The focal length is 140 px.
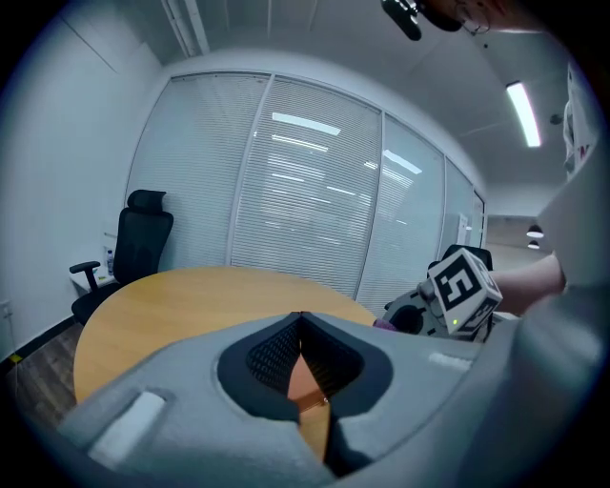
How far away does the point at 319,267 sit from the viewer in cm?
115.7

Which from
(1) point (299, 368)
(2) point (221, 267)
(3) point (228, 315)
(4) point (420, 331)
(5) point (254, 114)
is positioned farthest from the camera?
(5) point (254, 114)

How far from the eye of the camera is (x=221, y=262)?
1.015 metres

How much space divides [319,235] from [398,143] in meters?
1.327

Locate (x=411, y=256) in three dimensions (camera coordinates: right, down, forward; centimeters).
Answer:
(117.3, 16.2, 134.8)

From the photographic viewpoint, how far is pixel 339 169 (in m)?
1.092

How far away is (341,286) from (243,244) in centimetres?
89.0

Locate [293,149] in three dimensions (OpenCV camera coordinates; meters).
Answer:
(-0.080, -0.723, 1.003)

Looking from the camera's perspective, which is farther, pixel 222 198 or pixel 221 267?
pixel 222 198

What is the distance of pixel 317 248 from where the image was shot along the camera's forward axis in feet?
3.721

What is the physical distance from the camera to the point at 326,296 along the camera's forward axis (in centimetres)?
69.9

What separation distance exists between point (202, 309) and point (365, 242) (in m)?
1.225

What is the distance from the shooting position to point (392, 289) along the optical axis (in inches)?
52.69

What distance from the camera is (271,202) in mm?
1025

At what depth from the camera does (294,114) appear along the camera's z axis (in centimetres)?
96.3

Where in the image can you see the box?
(306, 381)

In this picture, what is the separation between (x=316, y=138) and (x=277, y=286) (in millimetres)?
1146

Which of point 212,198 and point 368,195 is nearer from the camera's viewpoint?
point 212,198
